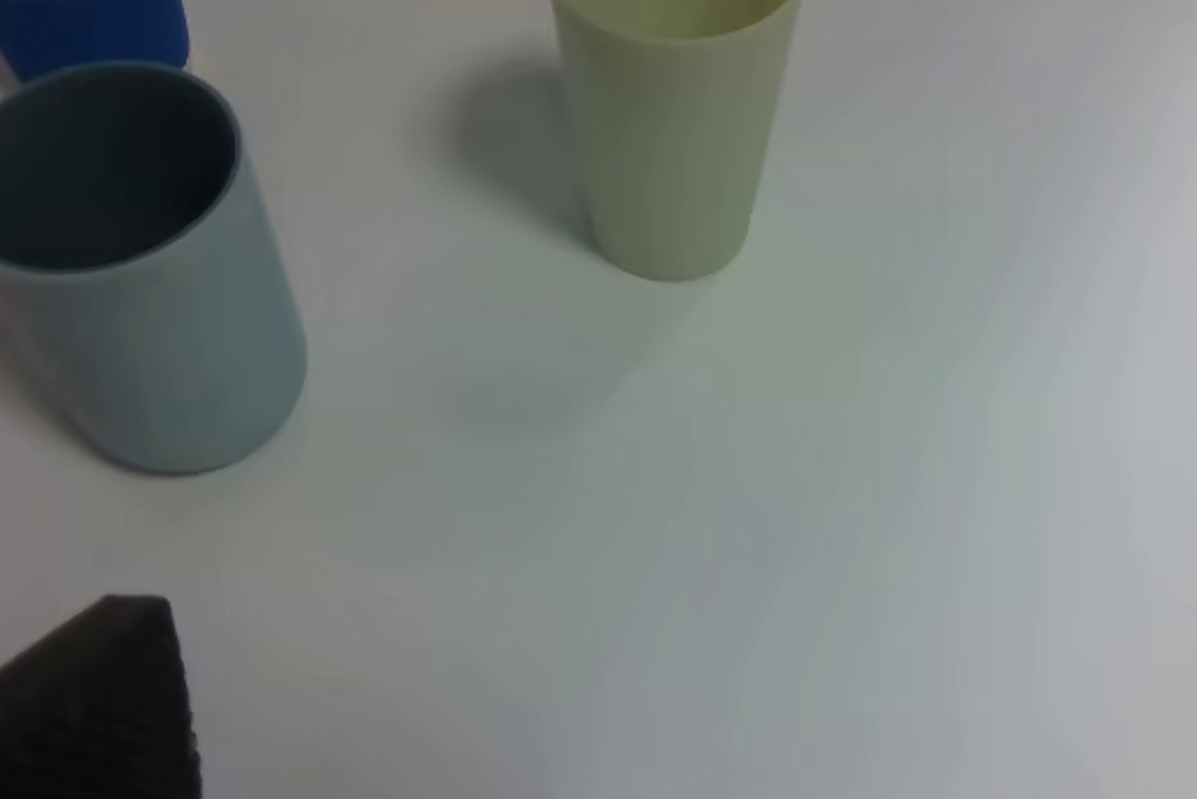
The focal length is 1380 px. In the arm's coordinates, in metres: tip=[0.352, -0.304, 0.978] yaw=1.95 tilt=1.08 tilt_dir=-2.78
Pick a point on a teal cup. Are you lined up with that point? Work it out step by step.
Teal cup: pixel (139, 270)
Spot straight below the gripper: below the image
Offset right in the image: about -0.129 m
Offset up in the image: about 0.168 m
Image right, in the arm's axes = (cos(yaw), sin(yaw)) = (cos(1.95), sin(1.95)) = (-0.370, 0.929)
Image up, in the arm's axes = (-sin(yaw), cos(yaw)) = (-0.929, -0.370)
Move = offset right * image right + offset up * image up = -0.129 * (-0.370, 0.929) + 0.168 * (-0.929, -0.370) = (-0.108, -0.182) m
Target = tip + move = (0.352, -0.304) + (-0.108, -0.182) = (0.244, -0.486) m
Distance to move = sqrt((-0.108)^2 + (-0.182)^2) = 0.212 m
Lined up (within 0.02 m)? 0.212 >= 0.02, so no
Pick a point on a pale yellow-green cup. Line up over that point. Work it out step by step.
Pale yellow-green cup: pixel (673, 72)
Spot straight below the gripper: below the image
Offset right in the image: about -0.008 m
Offset up in the image: about 0.234 m
Image right, in the arm's axes = (cos(yaw), sin(yaw)) = (cos(1.95), sin(1.95)) = (-0.370, 0.929)
Image up, in the arm's axes = (-sin(yaw), cos(yaw)) = (-0.929, -0.370)
Move = offset right * image right + offset up * image up = -0.008 * (-0.370, 0.929) + 0.234 * (-0.929, -0.370) = (-0.214, -0.094) m
Target = tip + move = (0.352, -0.304) + (-0.214, -0.094) = (0.138, -0.398) m
Distance to move = sqrt((-0.214)^2 + (-0.094)^2) = 0.234 m
Lined up already (within 0.02 m)? 0.234 >= 0.02, so no
